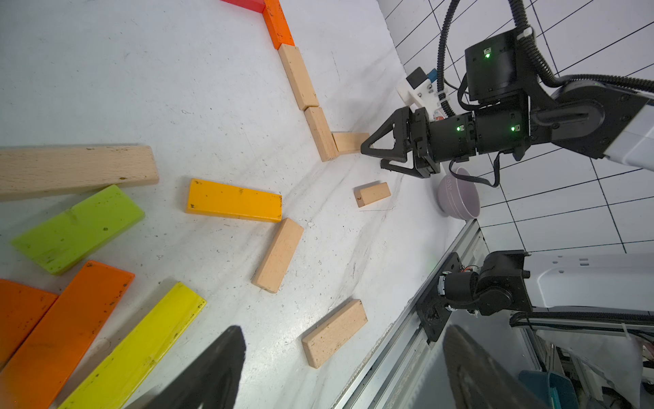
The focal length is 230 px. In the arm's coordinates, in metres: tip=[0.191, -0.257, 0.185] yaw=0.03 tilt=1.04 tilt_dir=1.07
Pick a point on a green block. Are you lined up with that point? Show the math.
Green block: pixel (66, 237)
Where the gripper would land if lowered vertically: (221, 317)
Offset right in the image ≈ -0.110 m
Offset up in the image ≈ 0.051 m
Image right, in the arm's axes = (cos(yaw), sin(yaw)) = (cos(0.03), sin(0.03)) = (1.000, 0.030)
Image up, in the arm's axes = (-sin(yaw), cos(yaw)) = (-0.030, 1.000)
Move = offset right · image right + offset up · image up = -0.110 · (1.000, 0.030) + 0.051 · (-0.030, 1.000) = (-0.112, 0.048) m
New position = tip + move = (0.191, -0.257) + (-0.112, 0.048) = (0.079, -0.209) m
Distance to move = √((-0.112)² + 0.048²) = 0.122 m
Lined up (within 0.02 m)? 0.122 ≥ 0.02, so no
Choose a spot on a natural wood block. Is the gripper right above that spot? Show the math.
Natural wood block: pixel (337, 330)
Where the gripper would land if lowered vertically: (221, 317)
Offset right in the image ≈ 0.128 m
Offset up in the image ≈ -0.017 m
Image right, in the arm's axes = (cos(yaw), sin(yaw)) = (cos(0.03), sin(0.03)) = (1.000, 0.030)
Image up, in the arm's axes = (-sin(yaw), cos(yaw)) = (-0.030, 1.000)
Move = offset right · image right + offset up · image up = 0.128 · (1.000, 0.030) + (-0.017) · (-0.030, 1.000) = (0.129, -0.013) m
New position = tip + move = (0.191, -0.257) + (0.129, -0.013) = (0.320, -0.270) m
Distance to move = √(0.129² + (-0.013)²) = 0.130 m
Lined up (within 0.02 m)? 0.130 ≥ 0.02, so no
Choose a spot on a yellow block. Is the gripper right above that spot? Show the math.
Yellow block: pixel (112, 382)
Where the gripper would land if lowered vertically: (221, 317)
Offset right in the image ≈ -0.065 m
Offset up in the image ≈ -0.034 m
Image right, in the arm's axes = (cos(yaw), sin(yaw)) = (cos(0.03), sin(0.03)) = (1.000, 0.030)
Image up, in the arm's axes = (-sin(yaw), cos(yaw)) = (-0.030, 1.000)
Move = offset right · image right + offset up · image up = -0.065 · (1.000, 0.030) + (-0.034) · (-0.030, 1.000) = (-0.064, -0.036) m
New position = tip + move = (0.191, -0.257) + (-0.064, -0.036) = (0.127, -0.293) m
Distance to move = √((-0.064)² + (-0.036)²) = 0.073 m
Lined up (within 0.02 m)? 0.073 ≥ 0.02, so no
